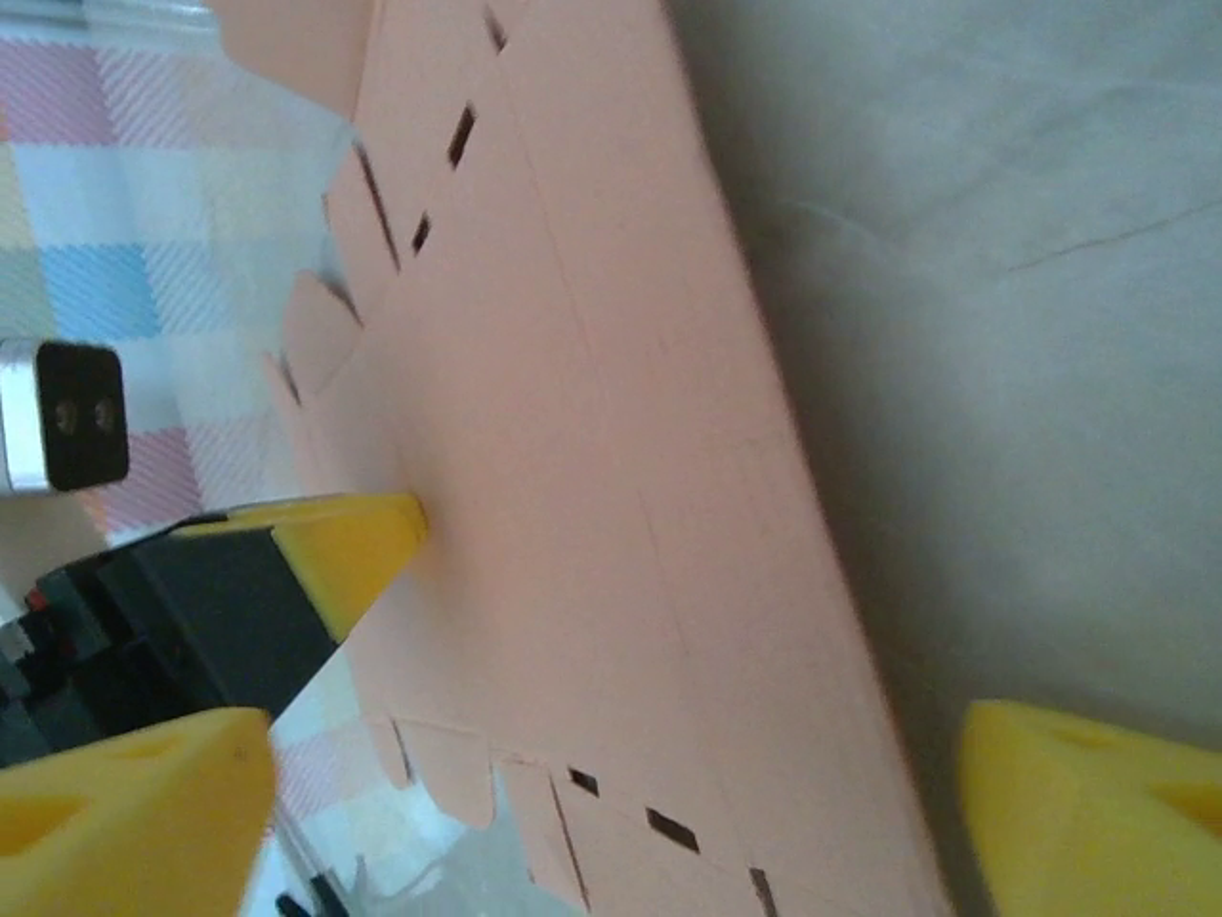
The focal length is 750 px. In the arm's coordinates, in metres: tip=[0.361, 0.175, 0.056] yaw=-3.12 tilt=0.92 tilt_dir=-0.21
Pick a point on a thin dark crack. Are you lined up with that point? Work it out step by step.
Thin dark crack: pixel (1159, 224)
Spot straight below the gripper: (803, 647)
Offset right in the image ≈ 0.035 m
Offset up in the image ≈ 0.061 m
Image right, in the arm's axes = (cos(yaw), sin(yaw)) = (cos(-3.12), sin(-3.12)) = (-1.000, -0.022)
Image up, in the arm's axes = (-sin(yaw), cos(yaw)) = (0.022, -1.000)
Move = offset right × image right + offset up × image up = 0.035 × (-1.000, -0.022) + 0.061 × (0.022, -1.000) = (-0.034, -0.062) m
Target = tip + move = (0.361, 0.175) + (-0.034, -0.062) = (0.327, 0.113) m
Distance to move = √((-0.034)² + (-0.062)²) = 0.071 m
Lined up (within 0.02 m)? 0.071 ≥ 0.02, so no
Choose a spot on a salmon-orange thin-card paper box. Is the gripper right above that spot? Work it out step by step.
Salmon-orange thin-card paper box: pixel (621, 621)
Spot straight below the gripper: (803, 647)
Offset right in the image ≈ -0.050 m
Offset up in the image ≈ -0.018 m (measured parallel to the ground, though from here the point appears above the landing spot)
Image right, in the arm's axes = (cos(yaw), sin(yaw)) = (cos(-3.12), sin(-3.12)) = (-1.000, -0.022)
Image up, in the arm's axes = (-sin(yaw), cos(yaw)) = (0.022, -1.000)
Move = offset right × image right + offset up × image up = -0.050 × (-1.000, -0.022) + (-0.018) × (0.022, -1.000) = (0.050, 0.019) m
Target = tip + move = (0.361, 0.175) + (0.050, 0.019) = (0.411, 0.194) m
Distance to move = √(0.050² + 0.019²) = 0.053 m
Lined up (within 0.02 m)? 0.053 ≥ 0.02, so no
